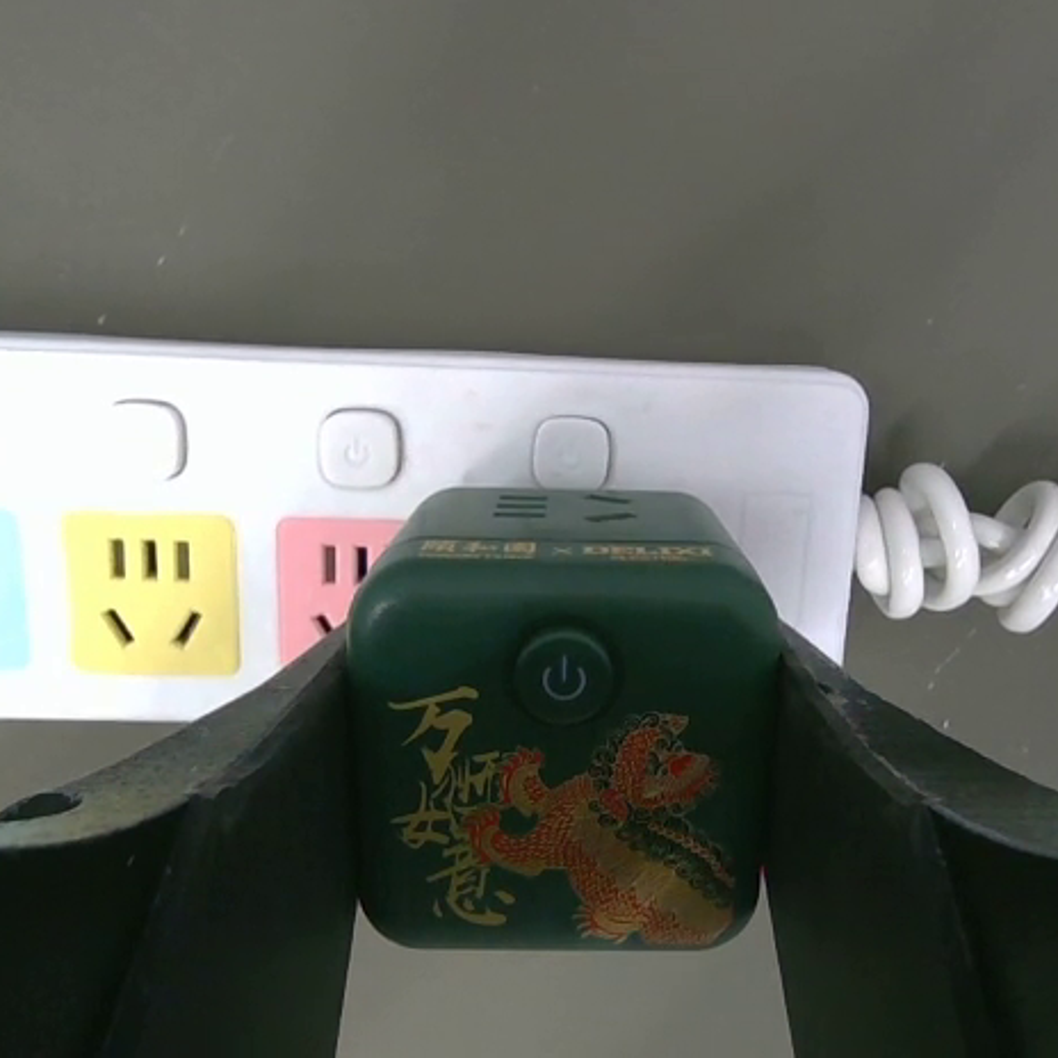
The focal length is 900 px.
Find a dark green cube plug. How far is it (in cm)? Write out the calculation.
Location: (562, 653)
Endpoints: (354, 715), (771, 724)
Size in pixels = sqrt((771 - 354)^2 + (724 - 715)^2) = 417 px
Actual size: about 5.4 cm
Distance = focal length * actual size / size in pixels = 900 * 5.4 / 417 = 11.7 cm
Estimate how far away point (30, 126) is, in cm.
18.2
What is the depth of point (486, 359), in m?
0.172
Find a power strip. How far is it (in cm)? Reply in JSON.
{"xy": [112, 527], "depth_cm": 17.1}
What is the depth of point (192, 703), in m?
0.180
